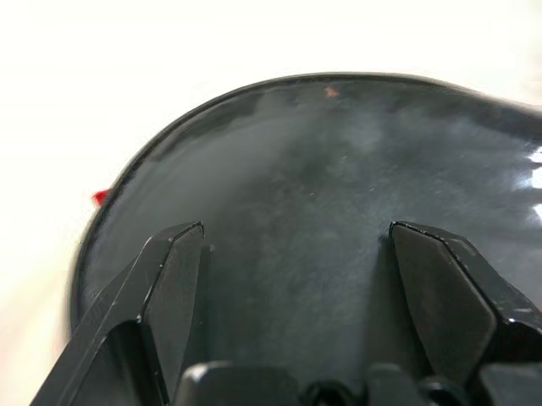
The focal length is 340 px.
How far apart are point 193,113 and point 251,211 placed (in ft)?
0.21

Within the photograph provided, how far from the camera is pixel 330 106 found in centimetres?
14.9

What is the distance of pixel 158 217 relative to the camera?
120mm

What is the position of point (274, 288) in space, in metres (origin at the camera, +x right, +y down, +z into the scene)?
(0.001, 0.026, 0.102)

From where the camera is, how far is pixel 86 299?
0.321 ft

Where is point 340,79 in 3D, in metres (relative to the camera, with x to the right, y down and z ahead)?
(0.033, -0.060, 0.158)

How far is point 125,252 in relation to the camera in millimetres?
110

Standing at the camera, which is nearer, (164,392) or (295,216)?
(164,392)

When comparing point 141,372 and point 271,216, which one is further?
point 271,216

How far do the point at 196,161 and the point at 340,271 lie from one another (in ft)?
0.24

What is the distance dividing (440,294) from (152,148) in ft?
0.40

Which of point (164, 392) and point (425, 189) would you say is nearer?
point (164, 392)

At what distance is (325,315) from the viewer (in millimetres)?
97

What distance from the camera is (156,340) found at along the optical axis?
0.203 ft

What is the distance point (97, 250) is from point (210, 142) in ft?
0.20

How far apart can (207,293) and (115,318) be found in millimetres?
46

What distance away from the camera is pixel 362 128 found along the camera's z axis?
0.460 feet

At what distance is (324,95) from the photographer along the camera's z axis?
0.15 m

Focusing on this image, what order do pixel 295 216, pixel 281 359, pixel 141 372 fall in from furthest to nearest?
pixel 295 216 > pixel 281 359 > pixel 141 372

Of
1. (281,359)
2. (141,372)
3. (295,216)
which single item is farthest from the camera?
(295,216)

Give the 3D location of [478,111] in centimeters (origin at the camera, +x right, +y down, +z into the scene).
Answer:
(8.5, -3.9, 13.7)

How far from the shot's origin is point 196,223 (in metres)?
0.10

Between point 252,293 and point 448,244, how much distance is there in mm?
56
